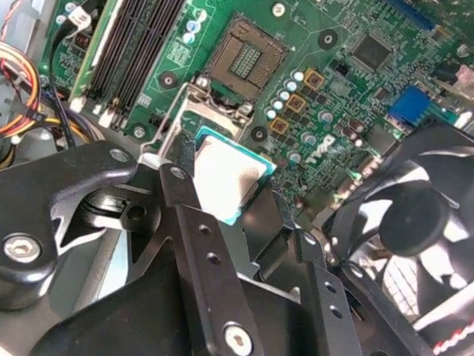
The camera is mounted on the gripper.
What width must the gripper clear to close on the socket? 41 mm
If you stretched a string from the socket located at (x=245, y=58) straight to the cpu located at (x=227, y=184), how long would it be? 110 mm
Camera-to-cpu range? 151 mm
